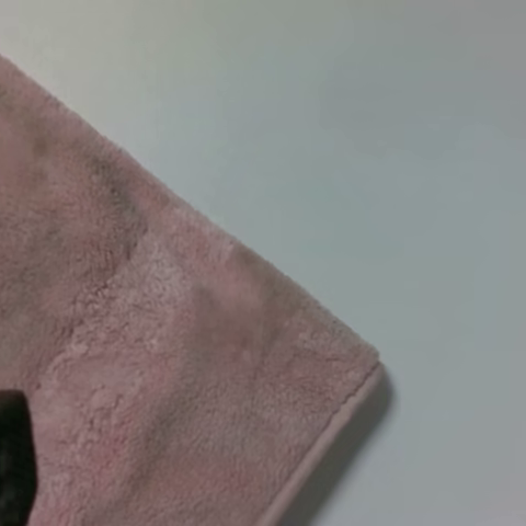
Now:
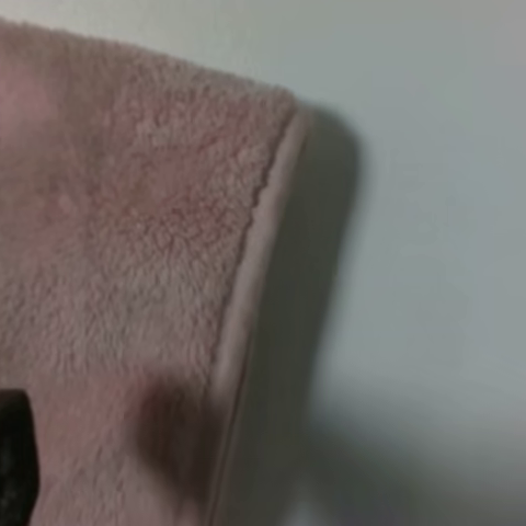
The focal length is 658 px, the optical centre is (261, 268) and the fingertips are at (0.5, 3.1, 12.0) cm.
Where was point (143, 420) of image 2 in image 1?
[234, 496]
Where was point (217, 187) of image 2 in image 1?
[330, 384]
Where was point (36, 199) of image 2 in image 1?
[231, 346]
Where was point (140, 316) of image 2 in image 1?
[259, 434]
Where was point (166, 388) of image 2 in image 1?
[253, 483]
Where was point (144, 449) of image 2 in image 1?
[222, 514]
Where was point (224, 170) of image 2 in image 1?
[338, 377]
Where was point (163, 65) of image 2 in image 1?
[319, 307]
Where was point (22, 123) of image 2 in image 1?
[238, 302]
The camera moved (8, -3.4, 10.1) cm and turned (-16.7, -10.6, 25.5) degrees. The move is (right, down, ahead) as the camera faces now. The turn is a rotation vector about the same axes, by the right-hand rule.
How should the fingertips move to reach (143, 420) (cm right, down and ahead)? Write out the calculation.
In image 1: (234, 496)
Lens distortion: small
With the camera's turn undone = (234, 496) rotated by (16.7, 10.6, -25.5) degrees = (408, 267)
Disparity in x = 408 - 143 = 265 px
Pixels from centre = 408 - 261 = 147 px
Depth = (focal length * move right - pixels from centre * move ahead) / disparity = (658 * 8 - 147 * 10.1) / 265 = (5264 - 1484.7) / 265 = 3779.3 / 265 = 14.3 cm
Right of the camera = (x - centre x) * depth / focal length = (143 - 261) * 14.3 / 658 = -2.6 cm
Down from the camera = (y - centre y) * depth / focal length = (420 - 268) * 14.3 / 658 = 3.3 cm
Offset = (right, down, depth) - fingertips = (-2.6, 3.3, 14.3) - (0.5, 3.1, 12.0) = (-3.1, 0.2, 2.3) cm
Would the fingertips close on that exact spot? no
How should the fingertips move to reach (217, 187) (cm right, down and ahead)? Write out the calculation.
In image 1: (330, 384)
Lens distortion: small
With the camera's turn undone = (330, 384) rotated by (16.7, 10.6, -25.5) degrees = (456, 127)
Disparity in x = 456 - 217 = 239 px
Pixels from centre = 456 - 261 = 195 px
Depth = (focal length * move right - pixels from centre * move ahead) / disparity = (658 * 8 - 195 * 10.1) / 239 = (5264 - 1969.5) / 239 = 3294.5 / 239 = 13.8 cm
Right of the camera = (x - centre x) * depth / focal length = (217 - 261) * 13.8 / 658 = -0.9 cm
Down from the camera = (y - centre y) * depth / focal length = (187 - 268) * 13.8 / 658 = -1.7 cm
Offset = (right, down, depth) - fingertips = (-0.9, -1.7, 13.8) - (0.5, 3.1, 12.0) = (-1.4, -4.8, 1.8) cm
Would the fingertips close on that exact spot? no
